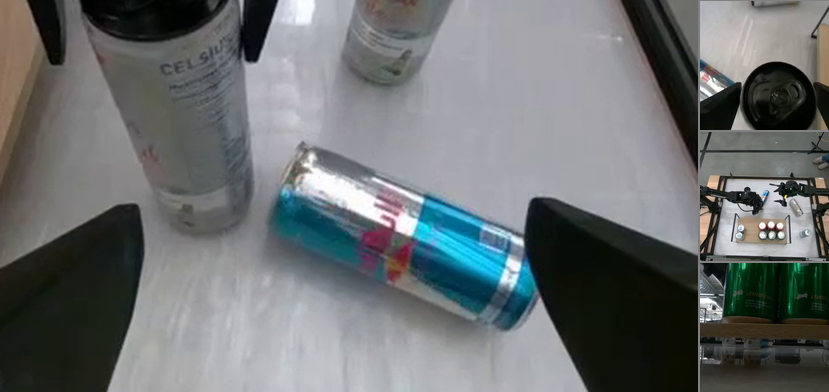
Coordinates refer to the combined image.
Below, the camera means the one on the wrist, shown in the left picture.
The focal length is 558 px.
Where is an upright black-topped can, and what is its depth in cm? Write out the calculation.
Position in the image: (171, 75)
Opposite edges: (115, 101), (244, 66)
Size in pixels = √((244 − 115)² + (101 − 66)²) = 134 px
True size ≈ 5.1 cm
Depth = focal length × true size ÷ size in pixels = 558 × 5.1 ÷ 134 = 21.2 cm
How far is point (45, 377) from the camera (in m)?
0.07
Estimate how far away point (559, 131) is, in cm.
38.2
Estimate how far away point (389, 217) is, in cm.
28.1
